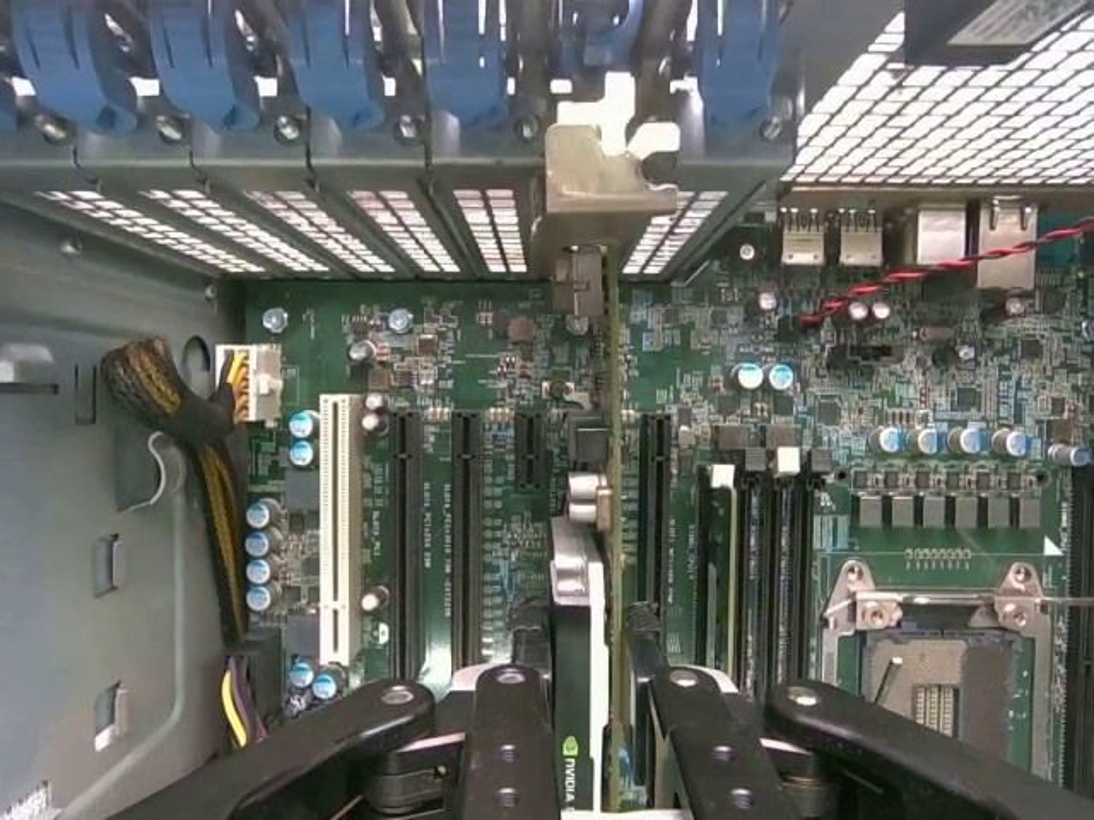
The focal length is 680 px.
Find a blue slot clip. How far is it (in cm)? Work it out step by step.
Location: (327, 53)
Edge pixels: (295, 70), (375, 59)
Size in the image = √((375 − 295)² + (70 − 59)²) = 81 px
Real size ≈ 1.2 cm
Depth = focal length × real size / size in the image = 680 × 1.2 / 81 = 10.1 cm
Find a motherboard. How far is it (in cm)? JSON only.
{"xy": [823, 340], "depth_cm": 22.2}
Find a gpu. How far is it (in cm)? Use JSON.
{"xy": [583, 682], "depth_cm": 13.9}
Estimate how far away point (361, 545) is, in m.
0.224
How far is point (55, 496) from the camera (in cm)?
14.9
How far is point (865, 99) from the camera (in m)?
0.134
